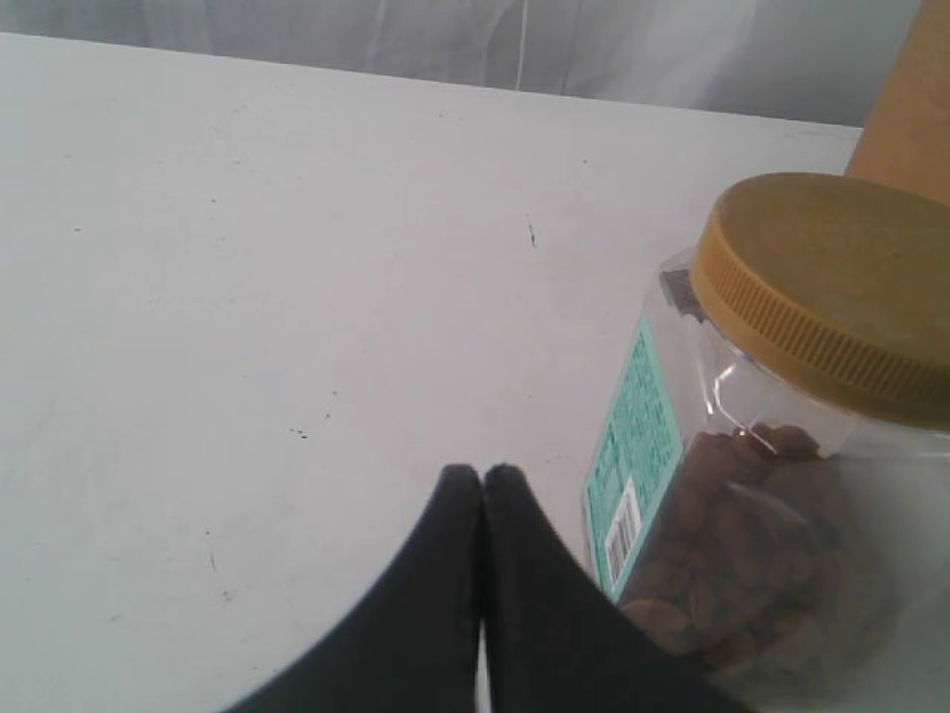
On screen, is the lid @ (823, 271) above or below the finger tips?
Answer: The lid @ (823, 271) appears above the finger tips in the camera image.
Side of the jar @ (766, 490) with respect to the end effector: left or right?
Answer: Confirmed: right.
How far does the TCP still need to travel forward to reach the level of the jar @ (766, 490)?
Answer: Close to 0.060 meters.
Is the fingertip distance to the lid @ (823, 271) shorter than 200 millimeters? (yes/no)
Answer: yes
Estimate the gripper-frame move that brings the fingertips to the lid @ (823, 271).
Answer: The gripper should go 0.085 meters to the right, 0.020 meters up and 0.074 meters forward.
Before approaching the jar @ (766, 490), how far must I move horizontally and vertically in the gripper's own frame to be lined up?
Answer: The sideways and vertical offset from the gripper's axis to the jar @ (766, 490) is 0.073 meters to the right and 0.034 meters down.
